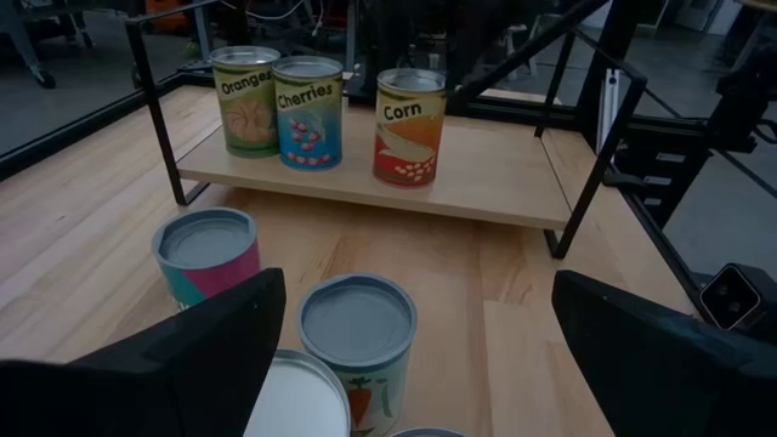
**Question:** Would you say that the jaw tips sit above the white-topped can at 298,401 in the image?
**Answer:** Yes.

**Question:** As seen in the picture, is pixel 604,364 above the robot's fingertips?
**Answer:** No.

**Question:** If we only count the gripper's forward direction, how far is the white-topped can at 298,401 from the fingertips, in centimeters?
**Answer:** 2.6 centimetres ahead.

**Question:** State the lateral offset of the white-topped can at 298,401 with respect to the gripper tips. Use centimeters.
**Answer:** That's 4.7 centimetres to the left.

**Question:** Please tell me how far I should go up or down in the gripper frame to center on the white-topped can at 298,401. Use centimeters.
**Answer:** It's 6.5 centimetres down.

